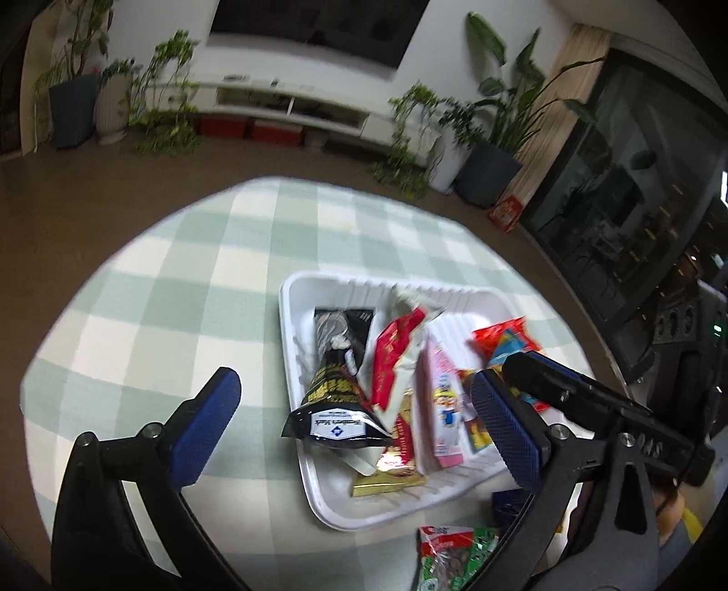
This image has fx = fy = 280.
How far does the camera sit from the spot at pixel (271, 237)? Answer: 29.1 cm
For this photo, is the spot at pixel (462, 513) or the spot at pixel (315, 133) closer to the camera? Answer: the spot at pixel (462, 513)
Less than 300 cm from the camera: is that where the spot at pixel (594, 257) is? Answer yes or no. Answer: yes
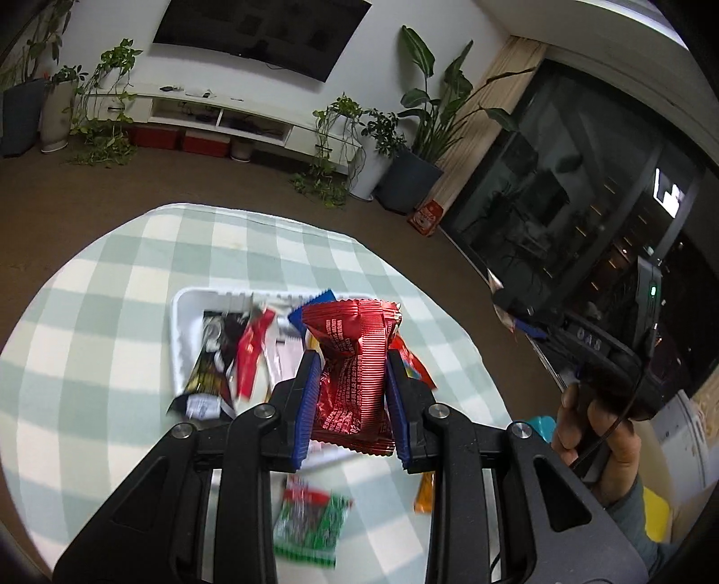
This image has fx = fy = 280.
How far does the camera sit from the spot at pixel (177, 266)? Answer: 30.7 cm
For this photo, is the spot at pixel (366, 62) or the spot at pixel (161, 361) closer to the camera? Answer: the spot at pixel (161, 361)
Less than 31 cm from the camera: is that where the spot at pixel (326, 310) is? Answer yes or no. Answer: yes
